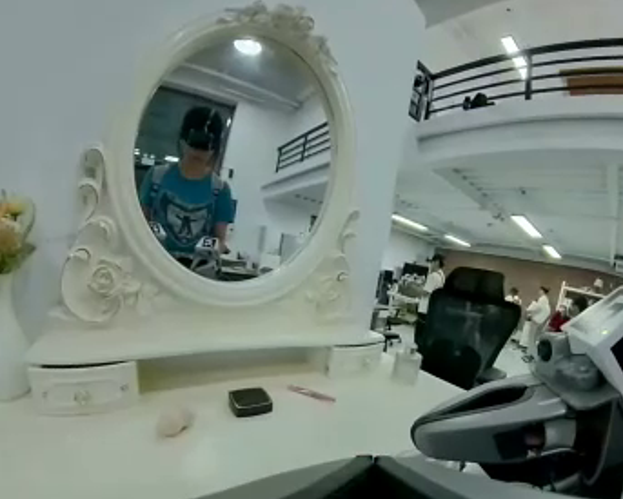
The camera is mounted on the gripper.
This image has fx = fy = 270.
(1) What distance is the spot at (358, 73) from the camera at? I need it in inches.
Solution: ~28.6 inches
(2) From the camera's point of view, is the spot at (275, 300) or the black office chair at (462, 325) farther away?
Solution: the black office chair at (462, 325)
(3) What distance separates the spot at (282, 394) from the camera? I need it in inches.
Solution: ~19.1 inches
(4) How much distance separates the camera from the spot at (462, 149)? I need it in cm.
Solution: ~263.9 centimeters
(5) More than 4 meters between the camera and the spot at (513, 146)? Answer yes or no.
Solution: no
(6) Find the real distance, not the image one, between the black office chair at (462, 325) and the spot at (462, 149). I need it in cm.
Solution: ~217.9 centimeters
